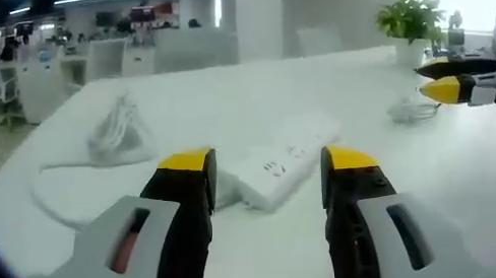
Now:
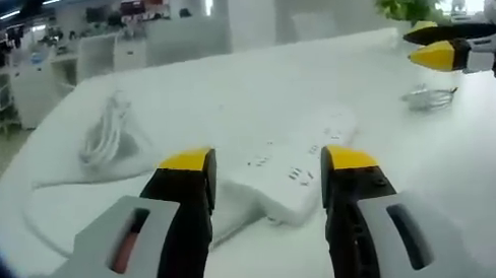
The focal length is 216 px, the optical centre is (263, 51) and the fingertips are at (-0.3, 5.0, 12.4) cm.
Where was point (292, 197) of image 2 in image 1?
[266, 185]
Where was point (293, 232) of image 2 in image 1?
[265, 217]
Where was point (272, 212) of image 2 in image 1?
[247, 197]
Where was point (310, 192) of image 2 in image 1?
[283, 183]
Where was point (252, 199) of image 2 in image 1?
[232, 187]
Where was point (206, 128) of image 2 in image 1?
[207, 130]
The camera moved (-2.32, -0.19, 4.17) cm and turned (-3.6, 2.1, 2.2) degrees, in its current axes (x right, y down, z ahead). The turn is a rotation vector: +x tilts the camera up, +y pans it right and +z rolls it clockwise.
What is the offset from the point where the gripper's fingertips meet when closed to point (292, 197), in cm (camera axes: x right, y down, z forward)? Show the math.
Same point in image 1: (266, 185)
Lens distortion: too large to triangulate
Depth ≈ 15.6 cm
Right of the camera ≈ 2.5 cm
Down from the camera ≈ 12.8 cm
Offset = (right, down, depth) − fingertips = (2.5, 12.8, 15.6) − (-0.3, 5.0, 12.4) = (2.8, 7.8, 3.2) cm
Between the fingers? no
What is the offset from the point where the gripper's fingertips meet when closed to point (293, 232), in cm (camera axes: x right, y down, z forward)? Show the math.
Same point in image 1: (265, 217)
Lens distortion: too large to triangulate
Depth ≈ 13.3 cm
Right of the camera ≈ 2.6 cm
Down from the camera ≈ 15.4 cm
Offset = (right, down, depth) − fingertips = (2.6, 15.4, 13.3) − (-0.3, 5.0, 12.4) = (2.9, 10.4, 0.9) cm
Between the fingers? no
